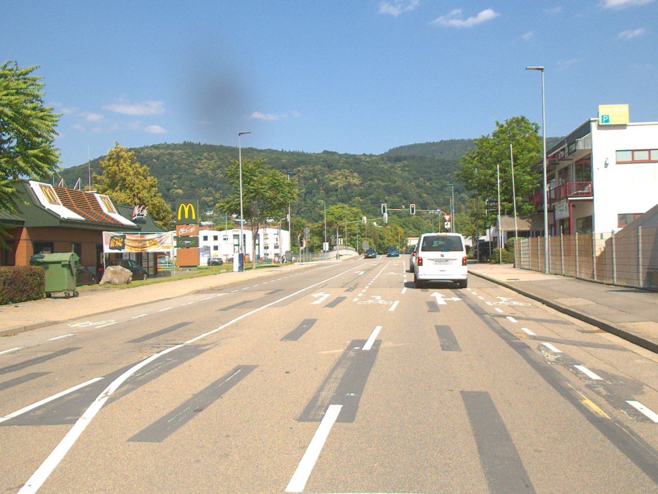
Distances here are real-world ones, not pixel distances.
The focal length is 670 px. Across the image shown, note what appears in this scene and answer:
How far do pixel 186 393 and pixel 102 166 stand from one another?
226 feet

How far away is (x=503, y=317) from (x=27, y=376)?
932 cm

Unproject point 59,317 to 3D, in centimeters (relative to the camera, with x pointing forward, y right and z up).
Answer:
(1711, -676, -170)

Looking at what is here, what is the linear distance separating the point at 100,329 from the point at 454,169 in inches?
1734

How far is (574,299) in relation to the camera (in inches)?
654

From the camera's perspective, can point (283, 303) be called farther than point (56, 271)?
No

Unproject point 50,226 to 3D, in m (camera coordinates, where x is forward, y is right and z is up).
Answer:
(36.86, -15.06, 1.06)

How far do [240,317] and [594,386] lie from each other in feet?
29.8

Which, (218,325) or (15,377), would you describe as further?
(218,325)

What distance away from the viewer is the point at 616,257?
2170cm

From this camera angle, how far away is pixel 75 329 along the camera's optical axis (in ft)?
47.6

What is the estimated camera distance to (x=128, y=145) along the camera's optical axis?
7320 centimetres

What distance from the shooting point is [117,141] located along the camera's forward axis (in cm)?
7237

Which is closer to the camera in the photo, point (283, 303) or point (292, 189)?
point (283, 303)

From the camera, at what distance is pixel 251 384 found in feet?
24.7

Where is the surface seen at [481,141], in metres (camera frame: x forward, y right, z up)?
(53.57, 12.16, 8.00)

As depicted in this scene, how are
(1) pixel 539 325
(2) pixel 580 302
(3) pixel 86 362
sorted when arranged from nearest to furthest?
(3) pixel 86 362 → (1) pixel 539 325 → (2) pixel 580 302

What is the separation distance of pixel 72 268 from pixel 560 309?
50.4 feet

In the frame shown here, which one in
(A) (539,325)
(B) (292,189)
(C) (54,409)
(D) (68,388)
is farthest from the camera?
(B) (292,189)

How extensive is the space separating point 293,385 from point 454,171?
49214 mm

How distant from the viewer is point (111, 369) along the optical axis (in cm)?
899

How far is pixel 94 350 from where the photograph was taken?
10886 mm

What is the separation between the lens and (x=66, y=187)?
38.8m
